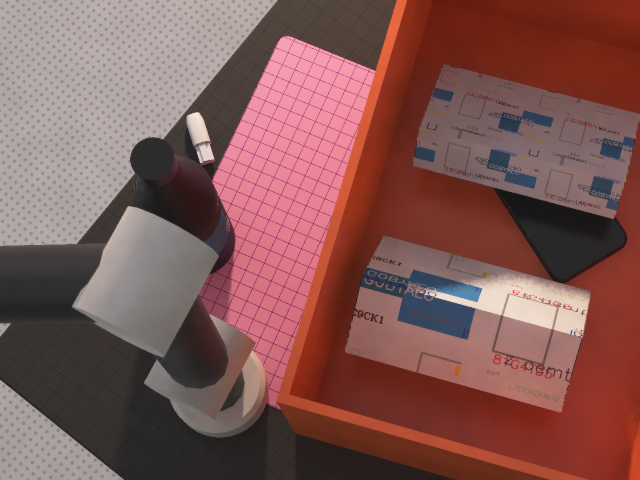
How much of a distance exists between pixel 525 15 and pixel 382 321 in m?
0.296

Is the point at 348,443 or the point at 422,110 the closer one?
the point at 348,443

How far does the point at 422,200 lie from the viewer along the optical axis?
1.355 meters

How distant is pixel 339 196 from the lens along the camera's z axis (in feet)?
3.895

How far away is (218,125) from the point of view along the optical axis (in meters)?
1.385

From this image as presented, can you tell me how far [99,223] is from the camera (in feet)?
4.499

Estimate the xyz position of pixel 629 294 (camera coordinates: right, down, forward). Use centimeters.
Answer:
(24.3, 4.3, 132.6)

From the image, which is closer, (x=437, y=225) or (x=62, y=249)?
(x=62, y=249)

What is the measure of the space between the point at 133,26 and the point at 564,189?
3.983 feet

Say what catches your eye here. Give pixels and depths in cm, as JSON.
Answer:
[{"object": "bottle", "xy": [181, 195], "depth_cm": 118.8}, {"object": "box", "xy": [469, 323], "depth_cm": 122.8}]

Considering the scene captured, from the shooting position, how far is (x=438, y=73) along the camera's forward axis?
4.528 feet

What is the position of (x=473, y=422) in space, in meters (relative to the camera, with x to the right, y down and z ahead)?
(0.119, 0.141, 1.310)

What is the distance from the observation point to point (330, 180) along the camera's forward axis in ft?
4.484

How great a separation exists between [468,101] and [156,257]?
480 millimetres

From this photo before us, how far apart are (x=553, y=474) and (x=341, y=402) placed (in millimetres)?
237

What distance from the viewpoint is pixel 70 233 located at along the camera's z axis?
2.320m

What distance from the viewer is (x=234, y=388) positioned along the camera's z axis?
125.3 cm

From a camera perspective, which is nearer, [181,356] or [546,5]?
[181,356]
